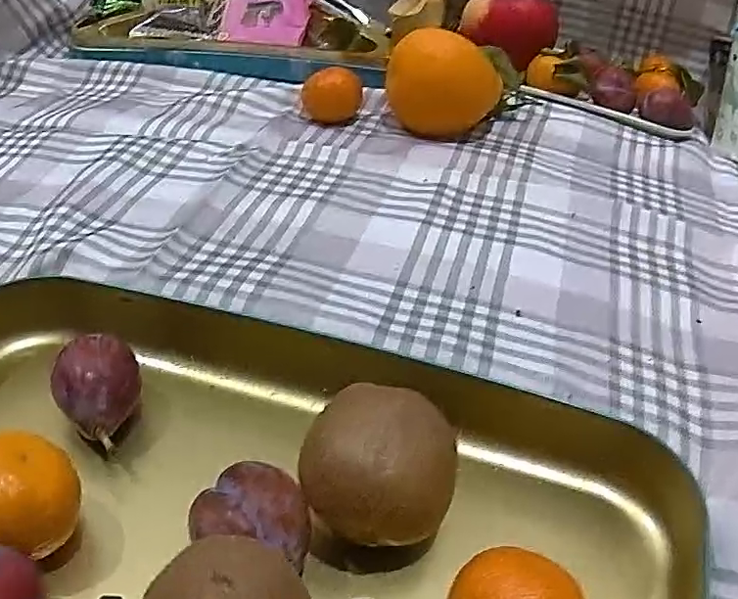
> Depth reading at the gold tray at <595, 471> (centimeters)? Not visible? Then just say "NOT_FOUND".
around 26.4 cm
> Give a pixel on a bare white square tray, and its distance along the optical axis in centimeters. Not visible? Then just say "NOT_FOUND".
NOT_FOUND
